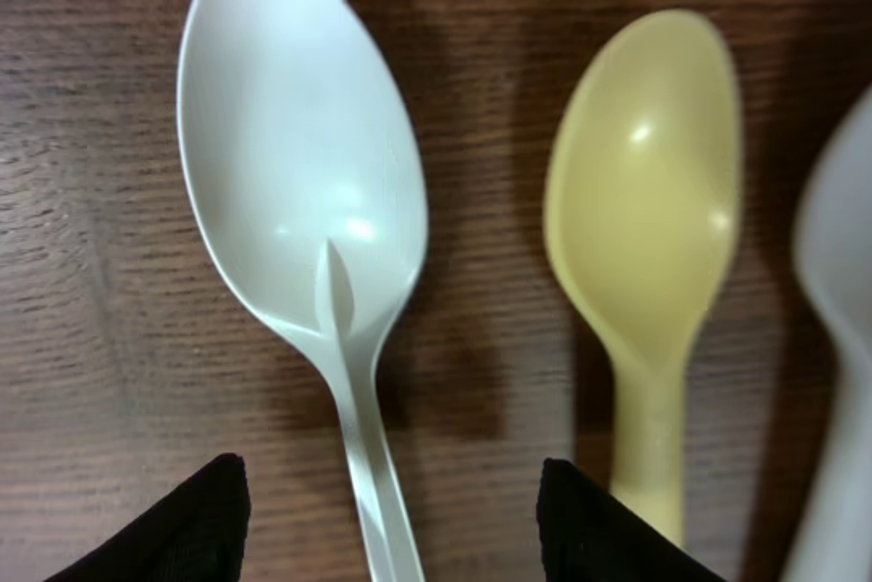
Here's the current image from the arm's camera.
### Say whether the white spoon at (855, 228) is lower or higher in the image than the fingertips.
higher

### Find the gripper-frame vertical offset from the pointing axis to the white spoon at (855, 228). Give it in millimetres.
43 mm up

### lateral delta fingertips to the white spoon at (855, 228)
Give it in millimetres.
81 mm to the right

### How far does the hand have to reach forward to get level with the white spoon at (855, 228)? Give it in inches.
0.6 in

